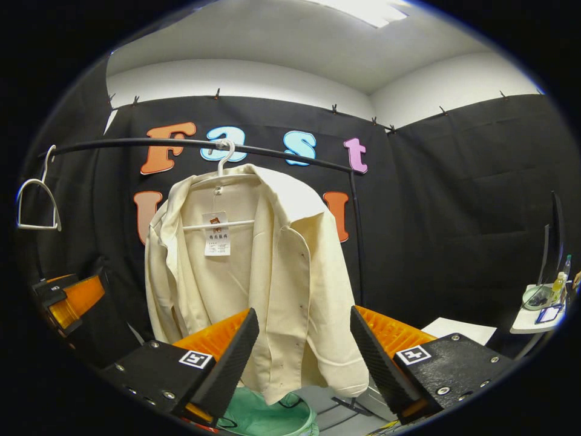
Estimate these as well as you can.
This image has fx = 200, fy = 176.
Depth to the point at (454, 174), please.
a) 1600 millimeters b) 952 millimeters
b
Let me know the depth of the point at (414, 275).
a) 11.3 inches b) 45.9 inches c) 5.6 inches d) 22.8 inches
b
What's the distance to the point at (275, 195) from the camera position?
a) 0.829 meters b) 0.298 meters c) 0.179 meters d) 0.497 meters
b
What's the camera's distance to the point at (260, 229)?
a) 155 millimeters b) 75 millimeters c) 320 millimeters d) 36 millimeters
c
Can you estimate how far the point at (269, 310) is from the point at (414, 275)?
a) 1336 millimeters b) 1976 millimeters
a
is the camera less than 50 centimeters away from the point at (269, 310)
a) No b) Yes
b
